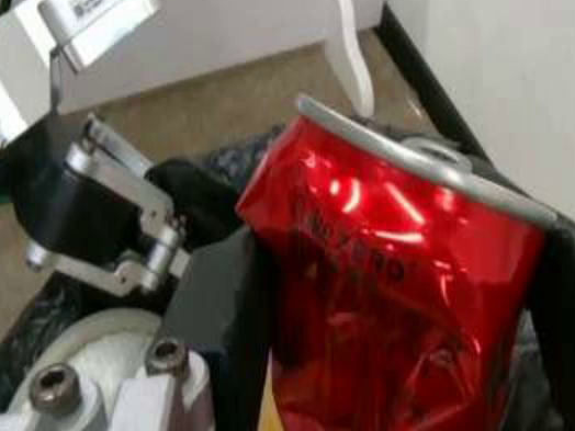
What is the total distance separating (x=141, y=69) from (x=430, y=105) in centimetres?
45.3

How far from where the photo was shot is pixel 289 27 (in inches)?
34.21

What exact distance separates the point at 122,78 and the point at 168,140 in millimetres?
88

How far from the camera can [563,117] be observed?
0.629m

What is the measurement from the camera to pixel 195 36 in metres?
0.804

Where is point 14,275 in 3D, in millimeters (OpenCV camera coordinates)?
(-335, 57, 704)

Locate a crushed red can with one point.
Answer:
(384, 313)

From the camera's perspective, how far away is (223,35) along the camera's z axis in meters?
0.823

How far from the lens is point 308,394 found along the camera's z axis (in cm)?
11.4

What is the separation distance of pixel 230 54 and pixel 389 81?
0.280 m

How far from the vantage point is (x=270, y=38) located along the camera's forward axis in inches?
34.02

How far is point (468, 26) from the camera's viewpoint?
75.9 centimetres

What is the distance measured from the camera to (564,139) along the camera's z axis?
636 mm

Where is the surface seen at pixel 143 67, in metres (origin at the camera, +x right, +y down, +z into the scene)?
(-0.201, -0.157, 0.796)

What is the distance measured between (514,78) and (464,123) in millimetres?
125
